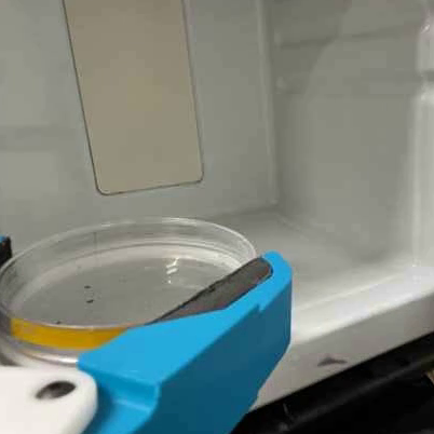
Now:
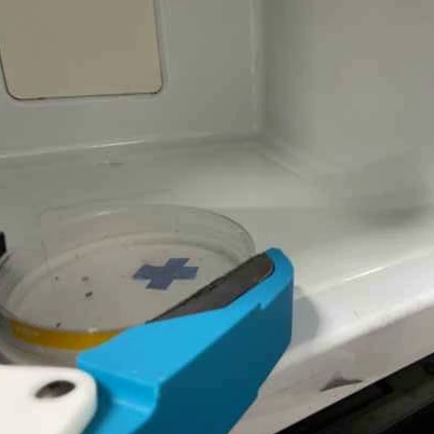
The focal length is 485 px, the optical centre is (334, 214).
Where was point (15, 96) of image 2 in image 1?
[103, 192]
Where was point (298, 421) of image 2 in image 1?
[306, 389]
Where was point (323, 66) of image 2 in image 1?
[317, 154]
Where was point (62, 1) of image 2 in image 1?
[135, 125]
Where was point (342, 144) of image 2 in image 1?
[335, 208]
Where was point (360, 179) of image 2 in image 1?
[348, 233]
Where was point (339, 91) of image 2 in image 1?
[329, 171]
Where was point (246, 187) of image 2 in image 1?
[266, 244]
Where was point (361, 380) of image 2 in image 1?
[346, 361]
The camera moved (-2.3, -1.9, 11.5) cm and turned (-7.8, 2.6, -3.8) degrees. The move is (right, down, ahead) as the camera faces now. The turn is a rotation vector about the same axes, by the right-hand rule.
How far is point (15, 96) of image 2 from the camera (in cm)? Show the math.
Same point in image 1: (103, 192)
Lens distortion: small
Corrected for the turn = (103, 192) rotated by (7.8, -2.6, 3.8) degrees = (75, 107)
Parallax in x = 75 - 15 = 60 px
Pixels from centre = 75 - 334 = -259 px
Depth = (focal length * move right - pixels from centre * move ahead) / parallax = (485 * (-2.3) - (-259) * 11.5) / 60 = (-1115.5 - (-2978.5)) / 60 = 1863 / 60 = 31.1 cm
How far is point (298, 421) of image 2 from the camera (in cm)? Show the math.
Same point in image 1: (306, 389)
Lens distortion: small
Corrected for the turn = (306, 389) rotated by (7.8, -2.6, 3.8) degrees = (276, 315)
Parallax in y = 315 - 421 = -106 px
Pixels from centre = 315 - 214 = 101 px
Depth = (focal length * move down - pixels from centre * move ahead) / parallax = (485 * (-1.9) - 101 * 11.5) / (-106) = (-921.5 - 1161.5) / (-106) = -2083 / (-106) = 19.7 cm
